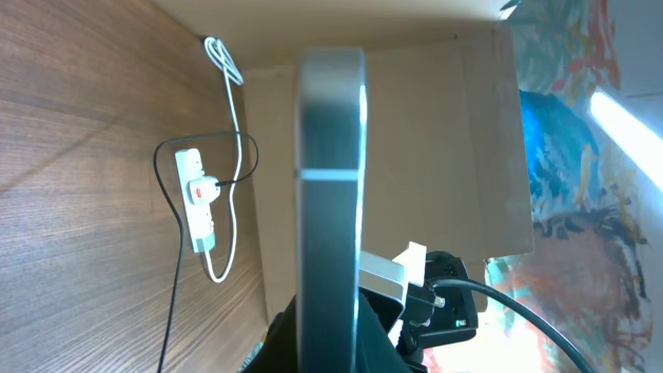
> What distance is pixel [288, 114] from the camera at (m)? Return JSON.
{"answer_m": 1.011}
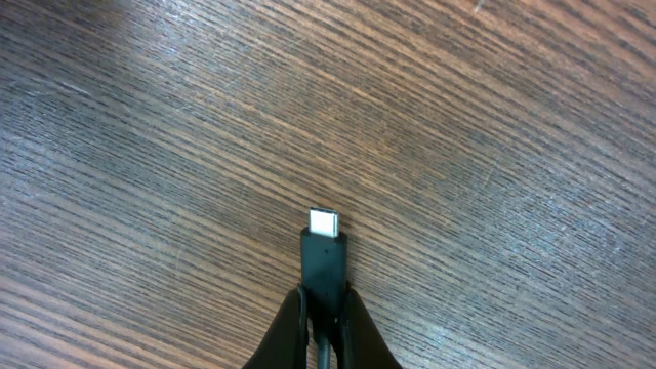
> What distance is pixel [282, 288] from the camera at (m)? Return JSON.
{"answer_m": 0.096}
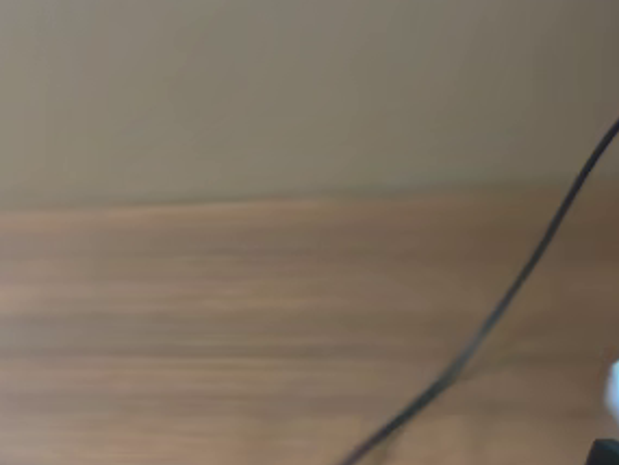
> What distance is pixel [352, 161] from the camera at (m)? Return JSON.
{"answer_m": 0.622}
